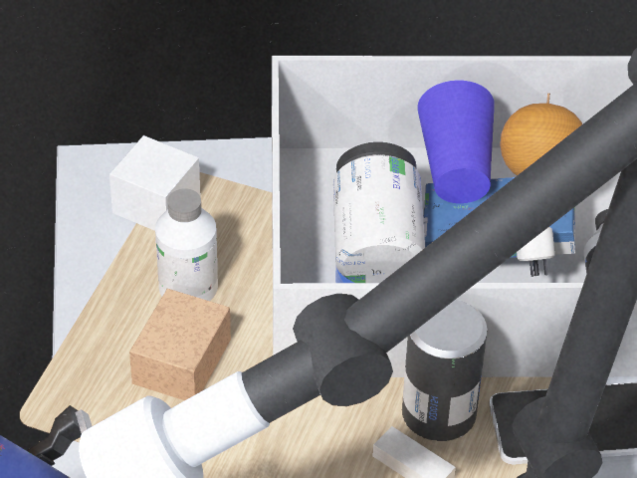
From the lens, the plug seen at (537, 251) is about 1.7 m away.
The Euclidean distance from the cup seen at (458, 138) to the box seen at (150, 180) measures 0.3 m.
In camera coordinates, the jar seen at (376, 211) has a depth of 1.7 m.
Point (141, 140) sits 1.9 m from the camera.
